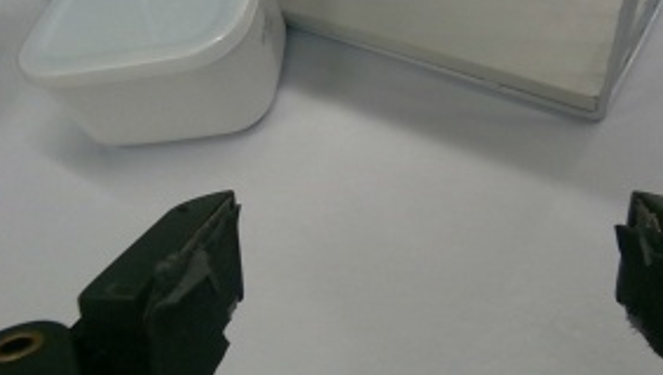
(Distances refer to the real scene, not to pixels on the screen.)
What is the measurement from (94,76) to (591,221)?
24.1cm

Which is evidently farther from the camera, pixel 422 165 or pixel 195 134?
pixel 195 134

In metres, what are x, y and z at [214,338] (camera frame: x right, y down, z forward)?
(-0.019, 0.025, 0.085)

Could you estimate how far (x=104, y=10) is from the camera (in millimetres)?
287

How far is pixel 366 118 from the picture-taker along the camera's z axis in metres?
0.281

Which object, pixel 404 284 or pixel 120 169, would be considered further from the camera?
pixel 120 169

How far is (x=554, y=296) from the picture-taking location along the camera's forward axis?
0.651 feet

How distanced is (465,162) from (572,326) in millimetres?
93

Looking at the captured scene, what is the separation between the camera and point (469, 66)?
0.270 m

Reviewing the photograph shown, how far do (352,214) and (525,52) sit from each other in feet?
0.416

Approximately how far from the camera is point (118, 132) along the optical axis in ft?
0.965

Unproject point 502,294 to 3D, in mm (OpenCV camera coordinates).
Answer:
(71, 44, 204)

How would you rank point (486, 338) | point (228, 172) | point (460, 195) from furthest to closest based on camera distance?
point (228, 172) > point (460, 195) > point (486, 338)

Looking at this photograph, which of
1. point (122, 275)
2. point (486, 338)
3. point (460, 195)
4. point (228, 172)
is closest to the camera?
point (122, 275)

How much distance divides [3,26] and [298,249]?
1.148 ft

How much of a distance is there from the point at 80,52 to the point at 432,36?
0.602 feet

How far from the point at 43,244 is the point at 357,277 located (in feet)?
0.565

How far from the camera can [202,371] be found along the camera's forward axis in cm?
8.0

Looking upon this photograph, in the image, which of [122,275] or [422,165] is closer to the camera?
[122,275]

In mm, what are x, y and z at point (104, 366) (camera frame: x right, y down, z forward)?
(-29, 23, 68)

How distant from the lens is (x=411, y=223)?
235 mm

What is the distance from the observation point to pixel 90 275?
0.263 metres

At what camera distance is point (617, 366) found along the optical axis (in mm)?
177
